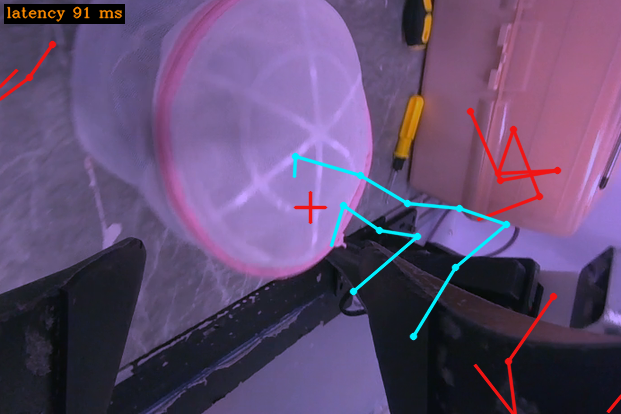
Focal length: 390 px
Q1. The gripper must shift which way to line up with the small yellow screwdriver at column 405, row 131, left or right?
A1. right

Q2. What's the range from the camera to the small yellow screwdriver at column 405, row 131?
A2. 0.515 meters

